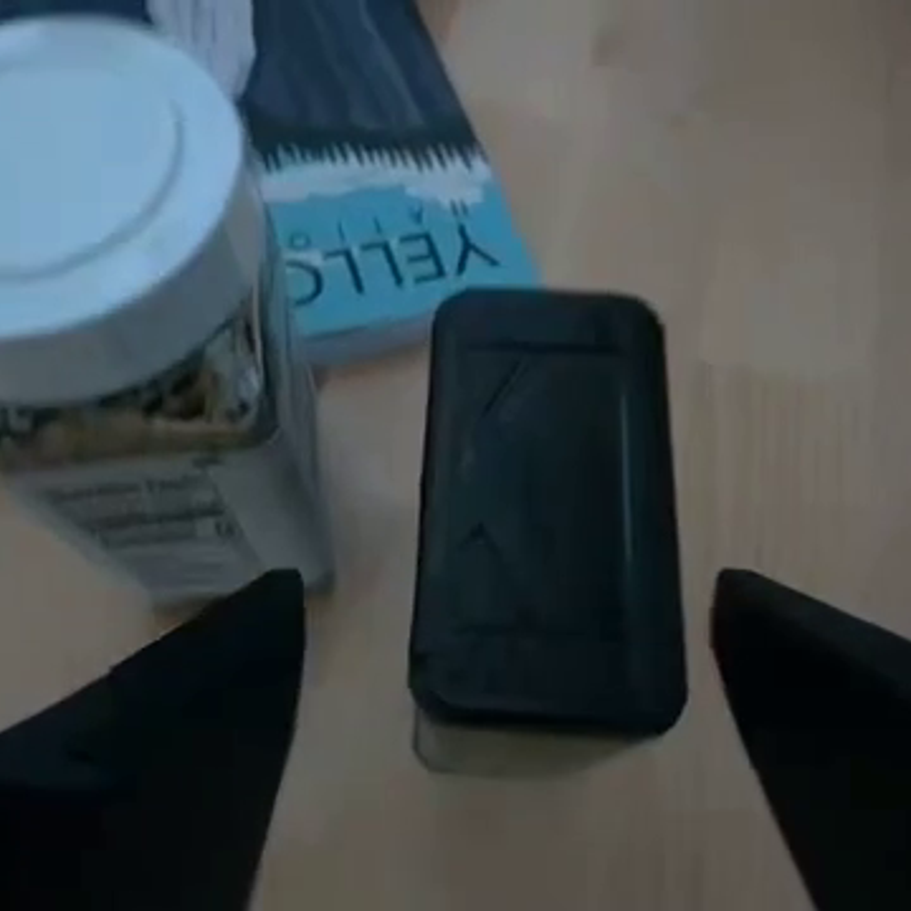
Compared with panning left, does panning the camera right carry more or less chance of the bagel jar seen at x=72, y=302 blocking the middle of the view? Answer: less
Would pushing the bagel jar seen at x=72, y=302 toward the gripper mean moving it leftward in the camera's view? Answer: no
